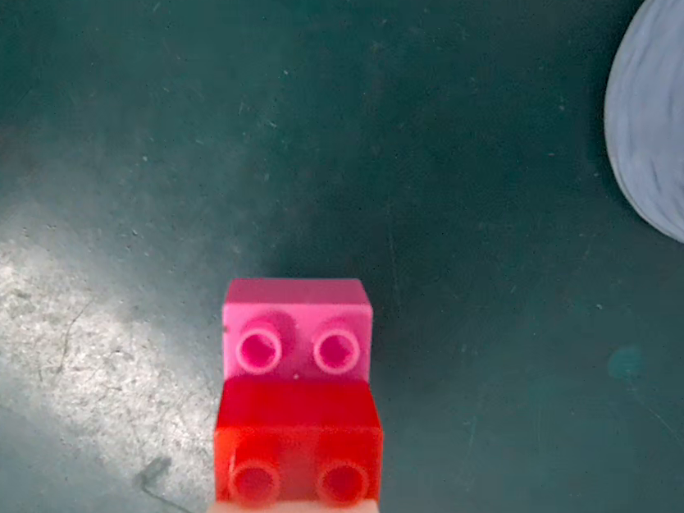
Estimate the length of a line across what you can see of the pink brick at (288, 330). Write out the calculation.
Actual size ≈ 3.0 cm
Edges: (223, 330), (371, 330)
Apparent size = 371 − 223 = 148 px
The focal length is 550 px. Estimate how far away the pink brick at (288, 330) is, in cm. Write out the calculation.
Depth = focal length × actual size ÷ apparent size = 550 × 3.0 ÷ 148 = 11.1 cm
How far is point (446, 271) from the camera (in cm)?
21.9
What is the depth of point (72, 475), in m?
0.24
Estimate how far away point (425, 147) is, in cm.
20.7
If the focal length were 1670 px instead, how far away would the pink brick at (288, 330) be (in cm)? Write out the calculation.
Depth = focal length × actual size ÷ apparent size = 1670 × 3.0 ÷ 148 = 33.9 cm
